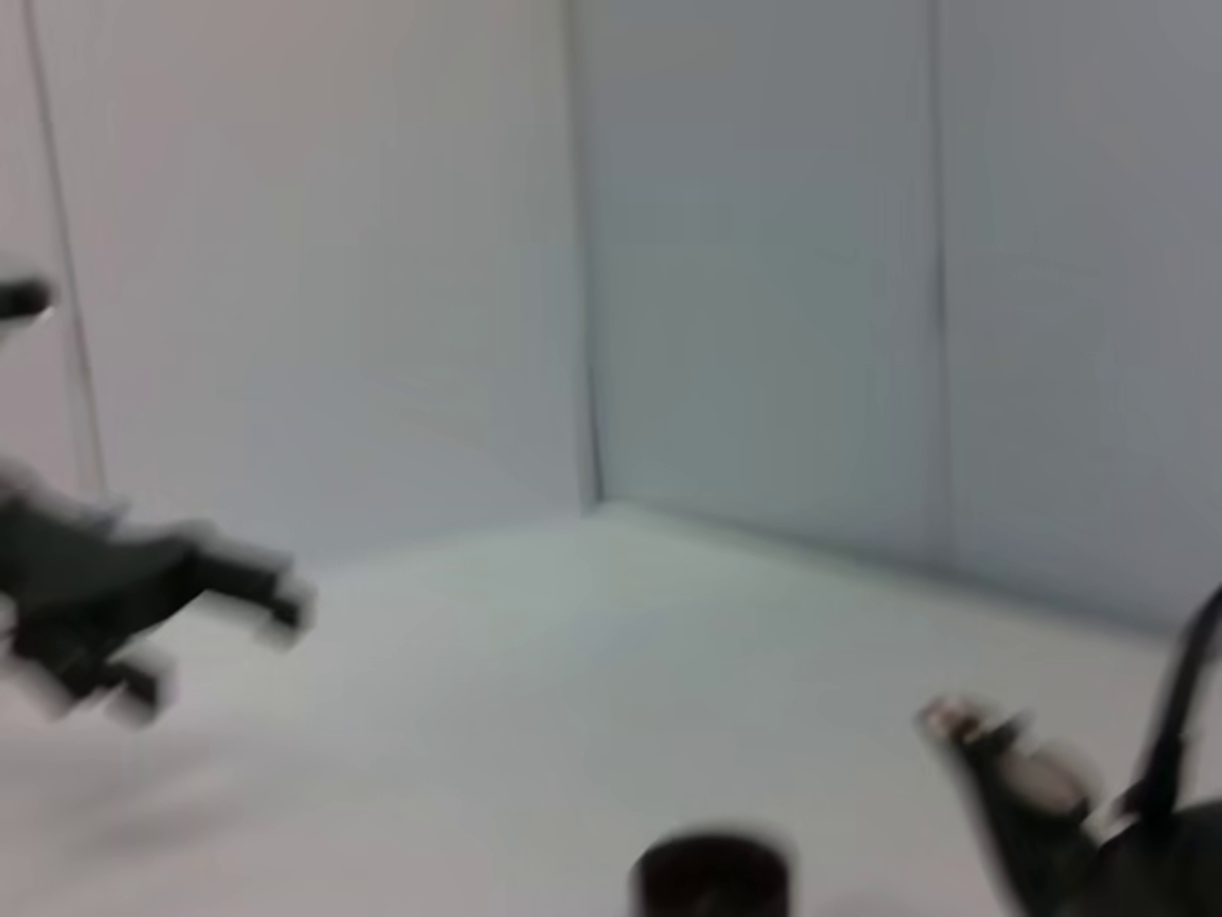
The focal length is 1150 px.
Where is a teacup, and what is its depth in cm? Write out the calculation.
Location: (711, 875)
Edge pixels: (632, 872), (791, 872)
Size in the image = 791 - 632 = 159 px
True size ≈ 4.9 cm
Depth = focal length × true size / size in the image = 1150 × 4.9 / 159 = 35.4 cm
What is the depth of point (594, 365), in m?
1.012
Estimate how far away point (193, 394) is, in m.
0.832
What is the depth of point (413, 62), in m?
0.893
